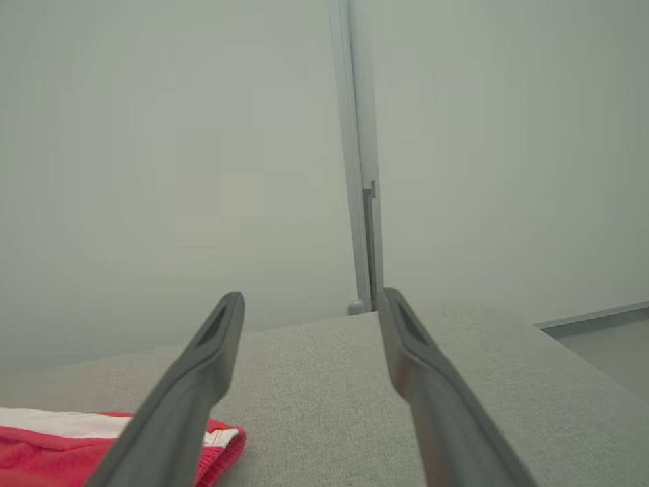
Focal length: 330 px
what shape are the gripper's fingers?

long and narrow, tapering toward the tips

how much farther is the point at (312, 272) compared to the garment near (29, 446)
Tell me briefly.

Roughly 0.453 meters.

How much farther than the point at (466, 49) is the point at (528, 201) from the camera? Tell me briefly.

It's 0.101 meters deeper.

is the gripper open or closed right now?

it's open

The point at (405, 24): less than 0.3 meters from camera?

Nope.

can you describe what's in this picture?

two grey gripper fingers reach over a grey textured surface with a red and white piece of fabric at the lower left and pale panels behind.

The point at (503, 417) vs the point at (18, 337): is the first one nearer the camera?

Yep.

